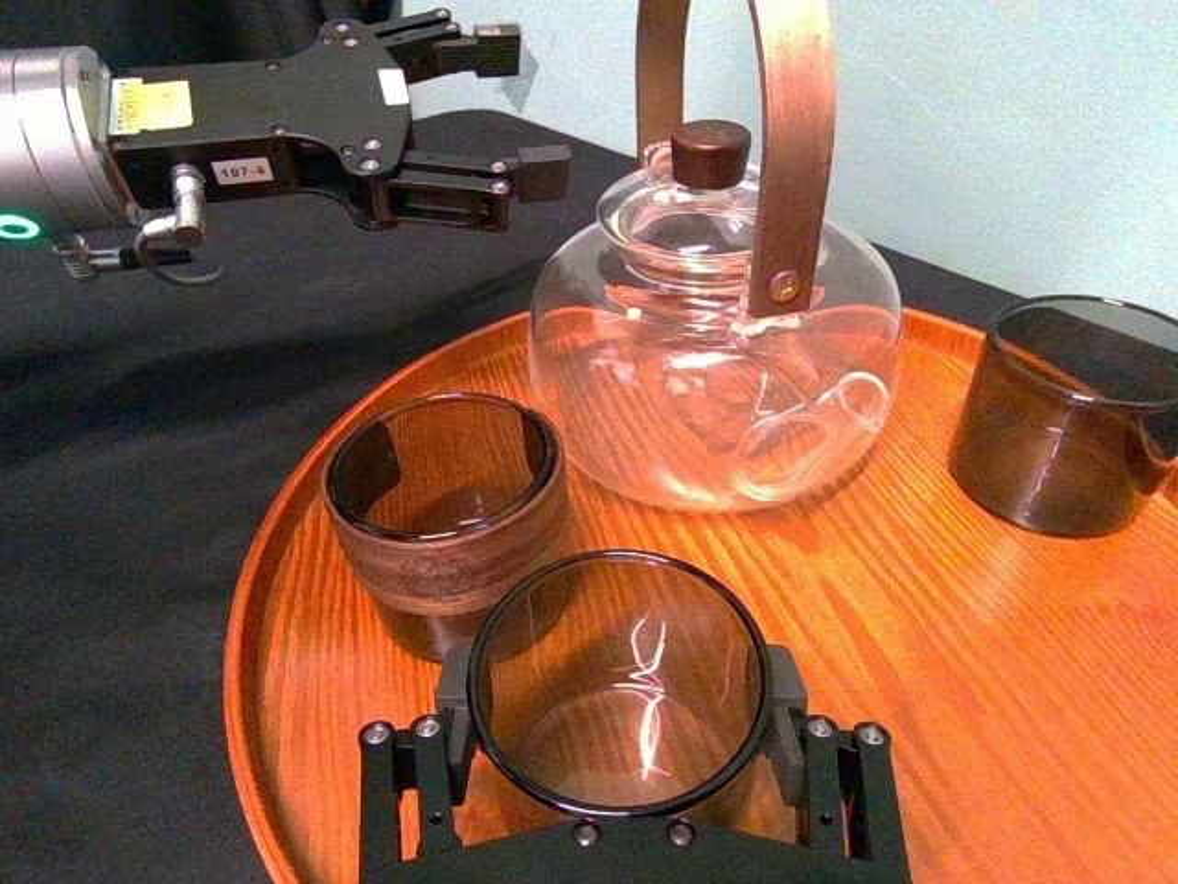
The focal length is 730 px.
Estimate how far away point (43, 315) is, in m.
0.452
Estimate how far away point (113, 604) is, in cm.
26.3
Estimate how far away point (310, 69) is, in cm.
26.0
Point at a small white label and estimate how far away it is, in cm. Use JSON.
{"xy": [249, 172], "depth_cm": 24.8}
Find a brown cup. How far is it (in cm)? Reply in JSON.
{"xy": [440, 509], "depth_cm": 26.7}
